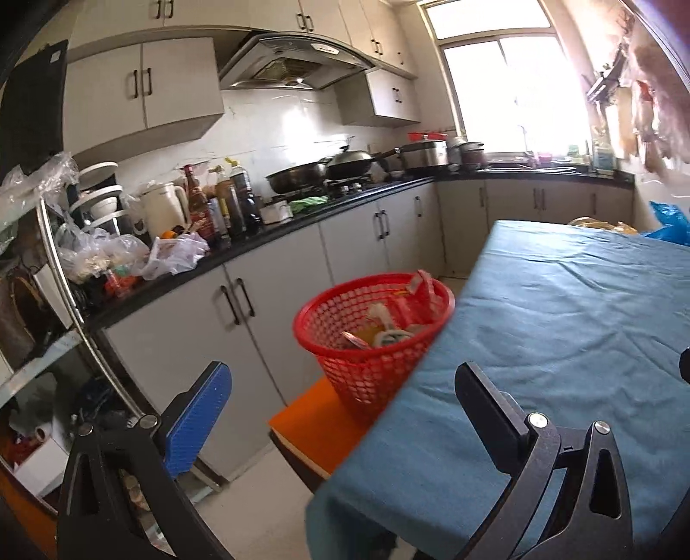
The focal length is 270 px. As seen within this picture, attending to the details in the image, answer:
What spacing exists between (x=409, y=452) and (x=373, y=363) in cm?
12.1

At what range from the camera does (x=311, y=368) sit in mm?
1005

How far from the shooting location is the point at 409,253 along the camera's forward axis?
1474mm

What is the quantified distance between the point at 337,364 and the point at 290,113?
159.1 cm

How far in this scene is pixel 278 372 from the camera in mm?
882

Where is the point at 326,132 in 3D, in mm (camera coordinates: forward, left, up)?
(1591, 118, 1050)

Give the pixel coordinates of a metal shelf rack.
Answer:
(61,277)

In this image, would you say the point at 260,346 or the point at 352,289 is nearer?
the point at 352,289

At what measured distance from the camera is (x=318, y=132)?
60.66 inches

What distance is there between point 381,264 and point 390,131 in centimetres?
159.6

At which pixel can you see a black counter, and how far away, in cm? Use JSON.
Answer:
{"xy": [265, 238], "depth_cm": 77.8}

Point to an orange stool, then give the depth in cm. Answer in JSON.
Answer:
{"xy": [319, 426], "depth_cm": 38.4}

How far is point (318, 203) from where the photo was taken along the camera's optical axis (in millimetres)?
1027

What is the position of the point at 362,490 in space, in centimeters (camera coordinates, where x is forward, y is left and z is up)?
(13.3, -1.2, -13.1)

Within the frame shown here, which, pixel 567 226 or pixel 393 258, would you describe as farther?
pixel 393 258

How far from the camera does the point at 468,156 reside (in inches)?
66.77

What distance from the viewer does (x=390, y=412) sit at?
18.9 centimetres

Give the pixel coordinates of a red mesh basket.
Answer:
[370, 340]

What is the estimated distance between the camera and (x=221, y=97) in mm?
763

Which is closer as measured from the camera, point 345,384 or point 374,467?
point 374,467

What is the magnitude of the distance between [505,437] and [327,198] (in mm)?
1150
